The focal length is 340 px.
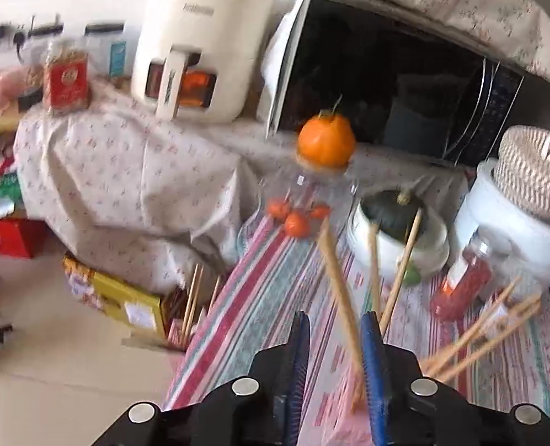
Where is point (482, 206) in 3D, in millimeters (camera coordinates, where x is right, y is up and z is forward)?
(324, 30, 464)

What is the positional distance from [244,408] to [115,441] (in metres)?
0.033

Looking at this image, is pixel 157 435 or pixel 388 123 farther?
pixel 388 123

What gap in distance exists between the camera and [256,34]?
56.9cm

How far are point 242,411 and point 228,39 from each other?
0.601m

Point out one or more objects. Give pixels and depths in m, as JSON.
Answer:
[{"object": "pink holder", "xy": [357, 423], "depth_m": 0.236}]

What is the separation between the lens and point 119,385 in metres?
0.606

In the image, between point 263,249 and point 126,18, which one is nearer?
point 263,249

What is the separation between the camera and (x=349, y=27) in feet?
1.539

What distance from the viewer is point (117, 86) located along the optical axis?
0.639 meters

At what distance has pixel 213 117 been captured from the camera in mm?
626

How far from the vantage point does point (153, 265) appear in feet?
2.447

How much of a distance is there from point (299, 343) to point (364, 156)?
1.930 feet

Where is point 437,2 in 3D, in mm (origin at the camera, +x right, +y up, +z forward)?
(241, 366, 420)

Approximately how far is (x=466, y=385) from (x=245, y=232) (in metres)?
0.456

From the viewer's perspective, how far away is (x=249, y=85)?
25.35 inches

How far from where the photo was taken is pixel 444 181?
69.9 centimetres

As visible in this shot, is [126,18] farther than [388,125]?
Yes
